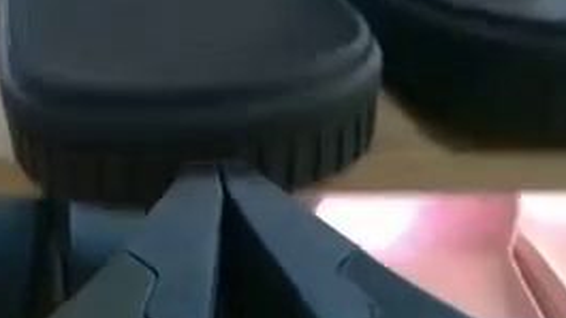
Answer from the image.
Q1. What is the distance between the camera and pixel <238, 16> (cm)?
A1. Approximately 14.7 centimeters.

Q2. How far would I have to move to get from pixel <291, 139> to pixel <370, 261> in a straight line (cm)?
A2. About 5.5 centimeters apart.

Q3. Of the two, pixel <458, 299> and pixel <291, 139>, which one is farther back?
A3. That's pixel <458, 299>.

